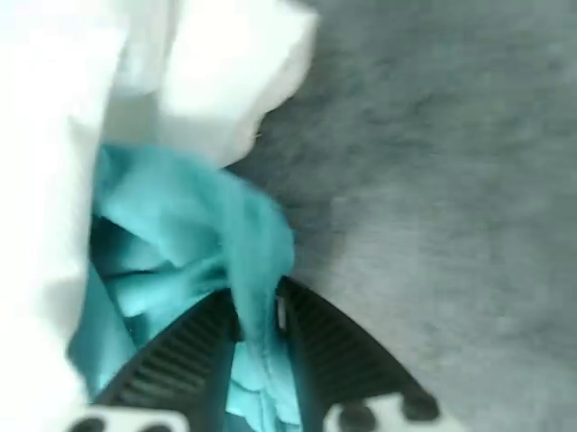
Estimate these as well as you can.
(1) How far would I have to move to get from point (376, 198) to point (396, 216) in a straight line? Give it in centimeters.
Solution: 1.0 cm or so.
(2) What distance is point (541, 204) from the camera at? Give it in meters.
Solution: Close to 0.148 m.
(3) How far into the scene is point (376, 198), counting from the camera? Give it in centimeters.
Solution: That's 15.1 cm.
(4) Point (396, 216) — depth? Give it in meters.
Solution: 0.153 m.
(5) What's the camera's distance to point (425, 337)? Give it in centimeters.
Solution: About 16.9 cm.
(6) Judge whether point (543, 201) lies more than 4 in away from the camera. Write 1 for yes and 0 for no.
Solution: 1
